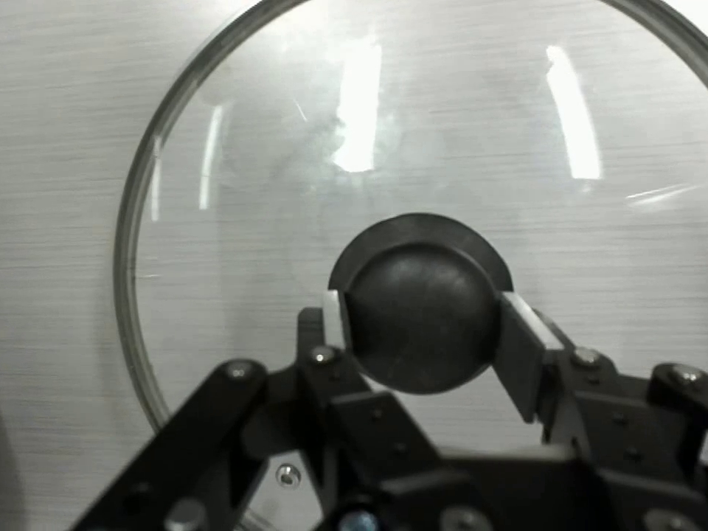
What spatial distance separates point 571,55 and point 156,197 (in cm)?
23.8

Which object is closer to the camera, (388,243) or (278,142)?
(388,243)

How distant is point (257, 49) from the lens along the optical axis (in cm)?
29.9

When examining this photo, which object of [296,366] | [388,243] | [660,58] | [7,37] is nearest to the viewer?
[296,366]

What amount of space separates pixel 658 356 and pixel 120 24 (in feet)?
1.14

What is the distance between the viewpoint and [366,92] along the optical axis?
29.5cm

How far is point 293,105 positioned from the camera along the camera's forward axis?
300mm

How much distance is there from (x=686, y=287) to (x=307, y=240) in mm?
198

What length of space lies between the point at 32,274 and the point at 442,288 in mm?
282

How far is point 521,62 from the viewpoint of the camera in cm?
28.6

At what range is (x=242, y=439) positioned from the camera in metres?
0.10

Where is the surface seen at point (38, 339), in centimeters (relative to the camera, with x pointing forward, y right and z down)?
(33.0, -19.9, 4.7)

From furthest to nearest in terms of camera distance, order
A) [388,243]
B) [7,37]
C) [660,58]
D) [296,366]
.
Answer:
[7,37], [660,58], [388,243], [296,366]

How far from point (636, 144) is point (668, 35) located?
106 millimetres

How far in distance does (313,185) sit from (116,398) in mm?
181

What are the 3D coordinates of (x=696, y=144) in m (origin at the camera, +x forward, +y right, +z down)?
(0.280, 0.169, -0.060)

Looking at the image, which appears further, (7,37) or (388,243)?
(7,37)

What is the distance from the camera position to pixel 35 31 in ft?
1.02

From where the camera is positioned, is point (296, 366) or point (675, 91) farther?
point (675, 91)

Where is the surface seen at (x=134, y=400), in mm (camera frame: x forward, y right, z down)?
(327, -136, 84)

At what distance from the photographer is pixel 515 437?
1.000 feet

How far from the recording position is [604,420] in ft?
0.33

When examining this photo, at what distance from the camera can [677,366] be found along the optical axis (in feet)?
0.42
